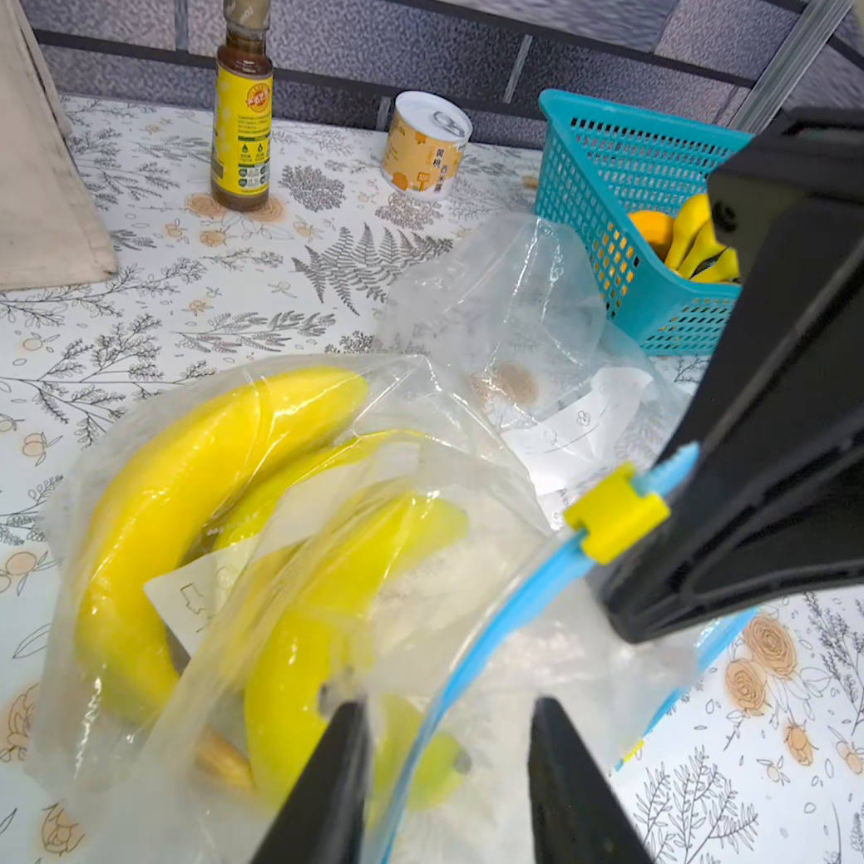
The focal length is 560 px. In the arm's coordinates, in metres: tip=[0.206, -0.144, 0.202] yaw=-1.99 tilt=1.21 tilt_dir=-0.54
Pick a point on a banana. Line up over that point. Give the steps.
Banana: at (284, 413)
Where the gripper would land: (300, 849)
Offset right in the picture ≈ -0.040 m
Offset up in the picture ≈ 0.124 m
Picture right, in the arm's axes = (cos(yaw), sin(yaw)) = (cos(-1.99), sin(-1.99)) = (-0.407, -0.913)
Picture up, in the arm's axes = (-sin(yaw), cos(yaw)) = (0.913, -0.407)
Move = offset right · picture right + offset up · picture up = -0.040 · (-0.407, -0.913) + 0.124 · (0.913, -0.407) = (0.129, -0.014) m
New position = tip + move = (0.206, -0.144) + (0.129, -0.014) = (0.335, -0.158) m
Distance to move = √(0.129² + (-0.014)²) = 0.130 m
Already lined up (within 0.02 m)? 0.130 ≥ 0.02, so no
